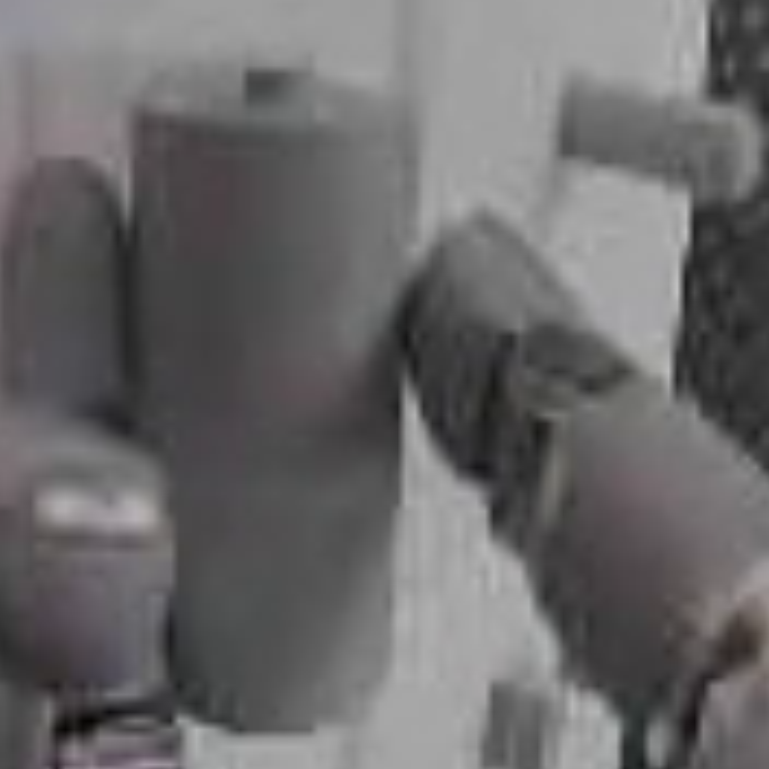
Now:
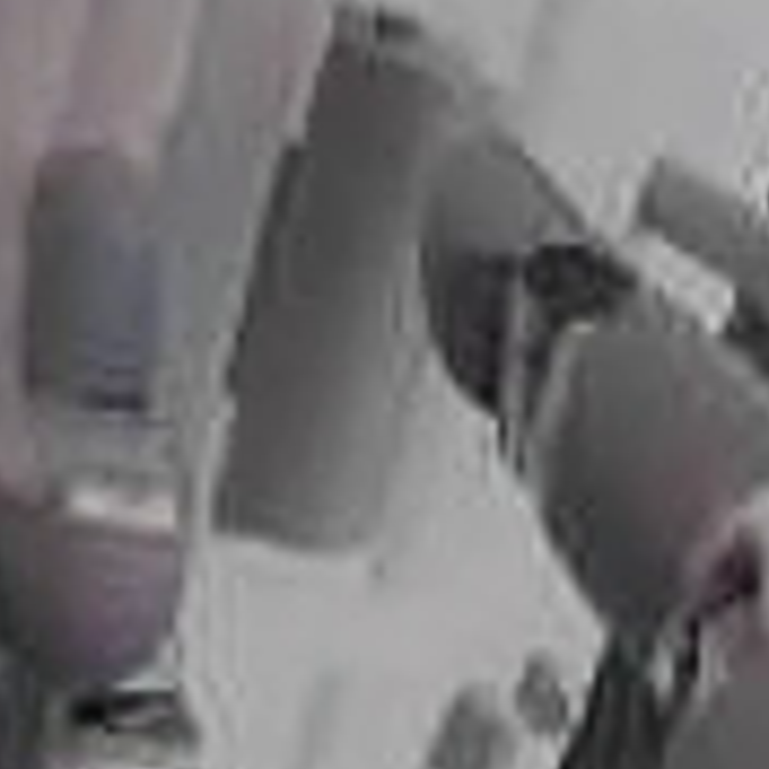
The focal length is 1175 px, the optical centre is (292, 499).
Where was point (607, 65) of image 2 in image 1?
[487, 21]
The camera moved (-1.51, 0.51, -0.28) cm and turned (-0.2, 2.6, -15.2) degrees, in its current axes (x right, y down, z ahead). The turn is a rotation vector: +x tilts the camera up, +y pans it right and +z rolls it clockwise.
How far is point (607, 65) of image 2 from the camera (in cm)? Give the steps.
In image 1: (487, 21)
Lens distortion: too large to triangulate
Depth by eye ≈ 22.6 cm
